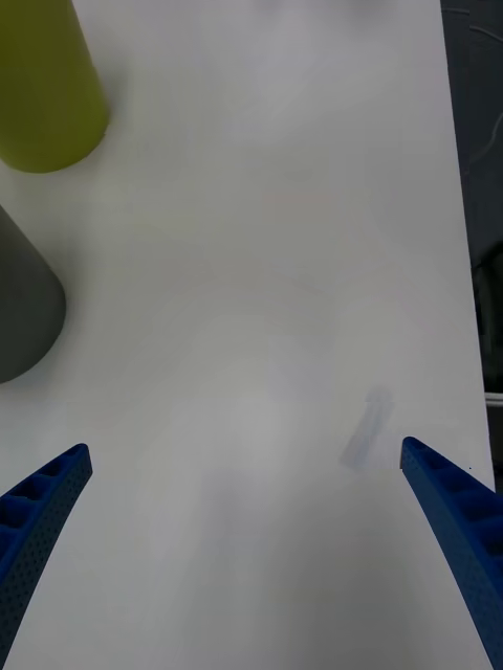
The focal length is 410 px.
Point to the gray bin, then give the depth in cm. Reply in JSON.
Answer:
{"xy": [21, 305], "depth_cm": 36.5}

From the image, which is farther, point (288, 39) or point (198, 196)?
point (288, 39)

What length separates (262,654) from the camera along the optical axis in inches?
13.07

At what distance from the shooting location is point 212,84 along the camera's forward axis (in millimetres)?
528

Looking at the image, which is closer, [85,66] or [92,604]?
[92,604]

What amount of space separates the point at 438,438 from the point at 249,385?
0.594 ft

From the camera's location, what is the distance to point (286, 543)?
1.169ft

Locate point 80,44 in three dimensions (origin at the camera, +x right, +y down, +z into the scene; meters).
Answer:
(-0.181, -0.313, 0.436)

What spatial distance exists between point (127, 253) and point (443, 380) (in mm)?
356

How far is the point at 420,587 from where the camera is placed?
1.118 ft

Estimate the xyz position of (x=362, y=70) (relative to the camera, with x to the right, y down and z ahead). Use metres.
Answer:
(0.143, -0.340, 0.520)

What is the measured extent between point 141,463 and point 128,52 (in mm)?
540

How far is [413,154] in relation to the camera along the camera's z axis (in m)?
0.476

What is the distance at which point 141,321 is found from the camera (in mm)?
432

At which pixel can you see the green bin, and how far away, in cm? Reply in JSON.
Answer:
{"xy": [47, 89], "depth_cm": 42.1}

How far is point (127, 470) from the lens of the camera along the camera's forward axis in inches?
15.14

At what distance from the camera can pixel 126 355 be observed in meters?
0.421

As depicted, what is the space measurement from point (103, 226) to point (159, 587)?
0.376 m
